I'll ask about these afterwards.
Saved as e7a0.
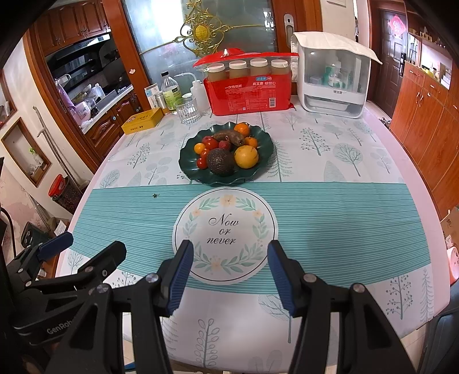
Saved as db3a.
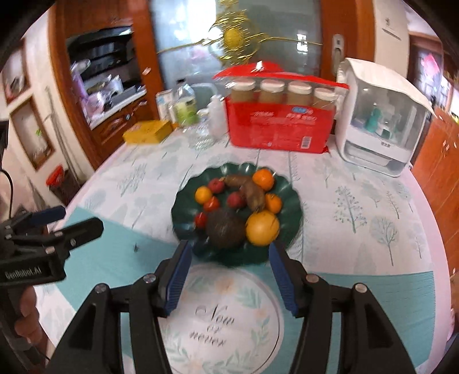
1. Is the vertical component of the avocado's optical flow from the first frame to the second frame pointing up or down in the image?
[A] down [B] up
[A]
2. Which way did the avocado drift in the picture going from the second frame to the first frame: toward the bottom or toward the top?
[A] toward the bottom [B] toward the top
[B]
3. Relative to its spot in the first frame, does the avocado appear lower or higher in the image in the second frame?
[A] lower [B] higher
[A]
